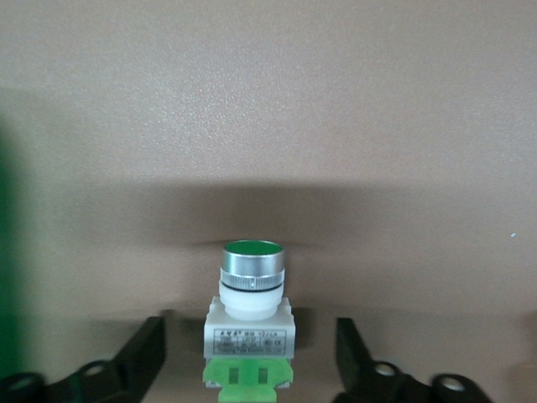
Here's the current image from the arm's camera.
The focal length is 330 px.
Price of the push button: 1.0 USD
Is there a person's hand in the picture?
No, there is no hand in the picture.

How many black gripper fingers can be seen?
Two fingers

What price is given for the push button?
1.0 USD

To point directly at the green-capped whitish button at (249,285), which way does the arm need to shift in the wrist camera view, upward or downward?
Up

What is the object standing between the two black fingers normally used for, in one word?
Switching

